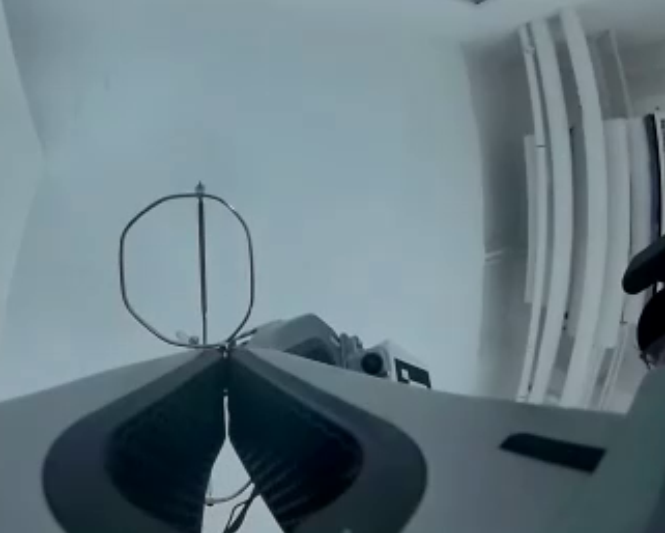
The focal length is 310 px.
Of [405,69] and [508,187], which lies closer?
[405,69]

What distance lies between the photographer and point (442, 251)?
4.729 feet

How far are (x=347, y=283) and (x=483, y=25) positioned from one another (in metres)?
1.348

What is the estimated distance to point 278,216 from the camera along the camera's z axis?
986 mm

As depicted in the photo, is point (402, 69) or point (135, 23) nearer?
point (135, 23)

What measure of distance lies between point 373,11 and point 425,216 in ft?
2.856

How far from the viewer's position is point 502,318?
1829 mm

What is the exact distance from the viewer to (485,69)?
1544 millimetres

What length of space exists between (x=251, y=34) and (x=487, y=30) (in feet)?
3.927

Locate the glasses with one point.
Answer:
(201, 268)

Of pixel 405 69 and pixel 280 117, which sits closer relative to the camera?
pixel 280 117

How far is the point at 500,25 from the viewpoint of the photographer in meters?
1.225

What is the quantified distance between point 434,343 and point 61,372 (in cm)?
145.3

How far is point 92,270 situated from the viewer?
2.318 ft

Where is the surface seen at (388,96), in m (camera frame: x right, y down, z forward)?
(0.257, -0.666, 1.173)

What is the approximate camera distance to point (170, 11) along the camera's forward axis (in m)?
0.668

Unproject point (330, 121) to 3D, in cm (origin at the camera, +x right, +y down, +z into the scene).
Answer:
(1.1, -50.6, 104.2)

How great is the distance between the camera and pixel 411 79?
4.049 ft
